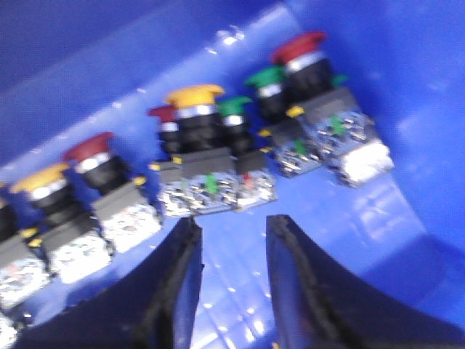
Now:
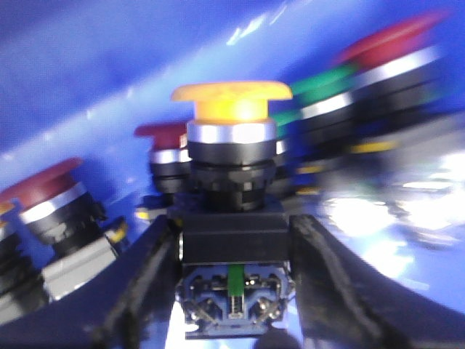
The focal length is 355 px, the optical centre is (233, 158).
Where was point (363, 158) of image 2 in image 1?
[292, 123]
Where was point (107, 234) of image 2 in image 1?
[133, 180]
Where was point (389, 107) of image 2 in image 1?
[302, 87]
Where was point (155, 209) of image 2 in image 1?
[164, 162]
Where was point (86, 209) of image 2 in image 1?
[118, 165]
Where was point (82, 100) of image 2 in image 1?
[110, 97]
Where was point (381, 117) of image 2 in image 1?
[298, 94]
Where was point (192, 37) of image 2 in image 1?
[181, 51]
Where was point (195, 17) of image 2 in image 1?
[183, 38]
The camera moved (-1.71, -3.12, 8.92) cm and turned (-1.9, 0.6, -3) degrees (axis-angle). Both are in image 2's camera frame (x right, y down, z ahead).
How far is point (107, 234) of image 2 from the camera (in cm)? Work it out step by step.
In image 1: (133, 180)
Lens distortion: small
Without the rotation = (133, 180) rotated by (1.9, -0.6, 3) degrees = (128, 163)
Parallax in y = 163 - 234 = -71 px
Pixels from centre = 163 - 158 = 5 px
Depth = (focal length × move down - pixels from centre × move ahead) / parallax = (355 × (-3.12) - 5 × 8.92) / (-71) = (-1107.6 - 44.6) / (-71) = -1152.2 / (-71) = 16.2 cm
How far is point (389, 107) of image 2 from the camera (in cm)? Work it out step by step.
In image 1: (302, 87)
Lens distortion: small
Without the rotation = (302, 87) rotated by (1.9, -0.6, 3) degrees = (303, 78)
Parallax in x = 303 - 389 = -86 px
Pixels from centre = 303 - 233 = 70 px
Depth = (focal length × move right - pixels from centre × move ahead) / parallax = (355 × (-1.71) - 70 × 8.92) / (-86) = (-607.05 - 624.4) / (-86) = -1231.45 / (-86) = 14.3 cm
